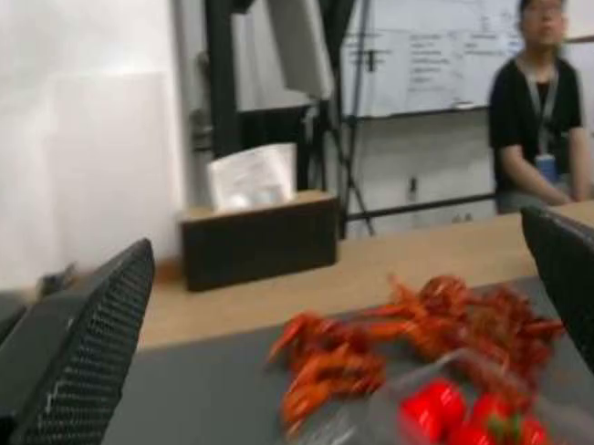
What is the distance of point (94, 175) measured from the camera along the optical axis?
62.0 cm

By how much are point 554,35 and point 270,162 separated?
172.6cm

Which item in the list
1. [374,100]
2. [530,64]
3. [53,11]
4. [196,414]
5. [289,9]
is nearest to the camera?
[196,414]

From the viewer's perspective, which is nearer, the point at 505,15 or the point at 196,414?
the point at 196,414

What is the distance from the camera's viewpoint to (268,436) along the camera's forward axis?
13.43 inches

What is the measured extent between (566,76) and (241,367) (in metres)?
2.097

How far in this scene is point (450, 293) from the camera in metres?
0.467

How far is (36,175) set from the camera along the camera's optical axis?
627 millimetres

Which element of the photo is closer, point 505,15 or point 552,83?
point 552,83

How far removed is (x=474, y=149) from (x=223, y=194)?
269.8 cm

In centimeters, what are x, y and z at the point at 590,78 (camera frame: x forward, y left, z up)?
(283.8, -192.1, 70.4)

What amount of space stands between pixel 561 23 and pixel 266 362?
196.3cm

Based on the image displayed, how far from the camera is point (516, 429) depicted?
0.917 feet

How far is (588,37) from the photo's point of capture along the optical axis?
279.8 cm

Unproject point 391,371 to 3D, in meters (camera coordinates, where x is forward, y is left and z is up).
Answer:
(0.401, -0.085, -0.100)

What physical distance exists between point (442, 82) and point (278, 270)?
2.338 metres

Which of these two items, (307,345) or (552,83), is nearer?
(307,345)

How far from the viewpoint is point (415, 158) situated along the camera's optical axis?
2919mm

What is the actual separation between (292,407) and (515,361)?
0.632 ft

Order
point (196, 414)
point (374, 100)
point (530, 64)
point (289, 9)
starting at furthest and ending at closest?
point (374, 100), point (530, 64), point (289, 9), point (196, 414)

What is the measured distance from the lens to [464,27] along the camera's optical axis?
8.669 ft

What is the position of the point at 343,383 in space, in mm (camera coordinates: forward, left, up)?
(375, -39, -101)

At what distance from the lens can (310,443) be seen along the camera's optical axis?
1.043ft
